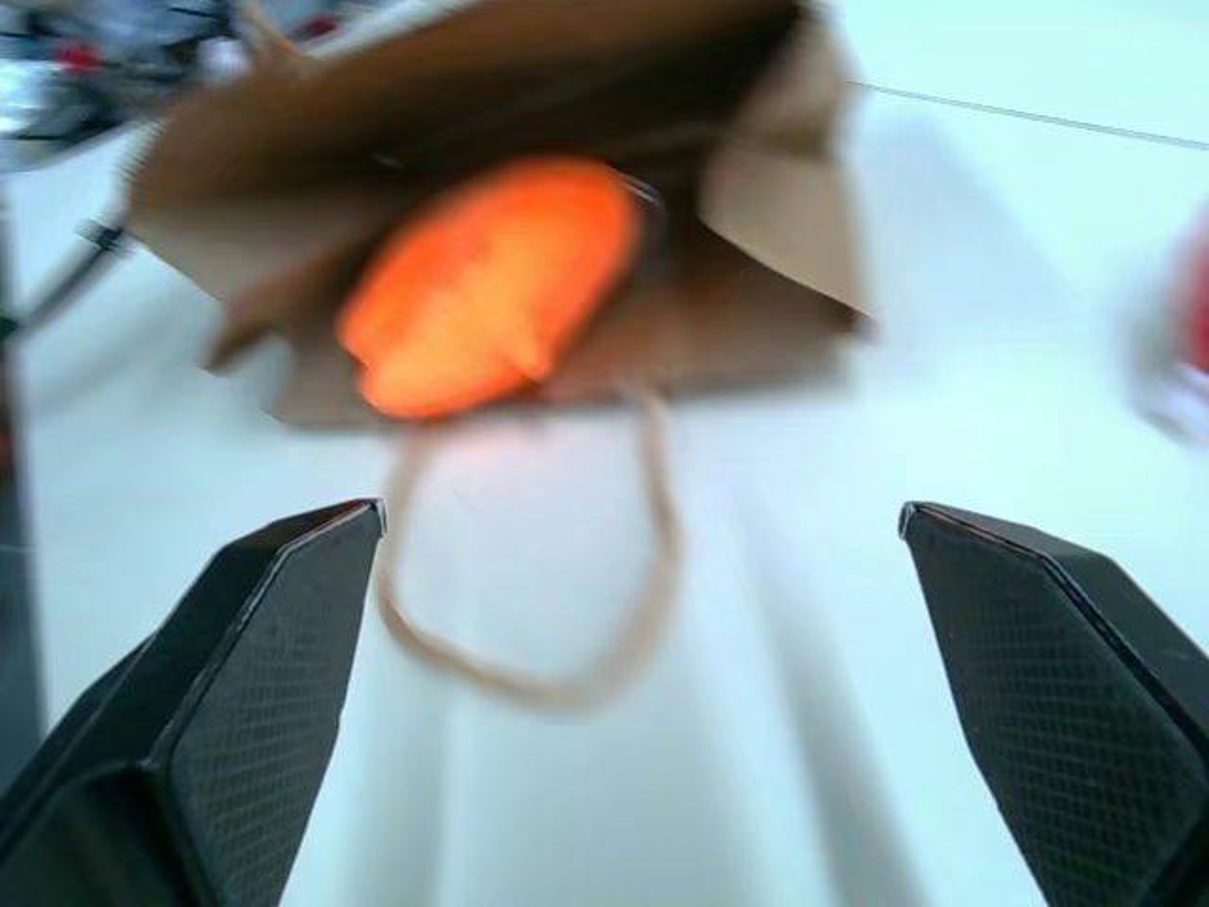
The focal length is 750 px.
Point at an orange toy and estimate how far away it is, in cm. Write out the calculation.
Pixel: (492, 284)
Edge pixels: (376, 408), (602, 164)
Size in the image = sqrt((602 - 376)^2 + (408 - 164)^2) = 333 px
Actual size: about 11.2 cm
Depth = focal length * actual size / size in the image = 750 * 11.2 / 333 = 25.2 cm
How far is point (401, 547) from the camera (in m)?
0.218
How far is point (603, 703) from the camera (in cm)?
16.6
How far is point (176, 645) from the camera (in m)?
0.062
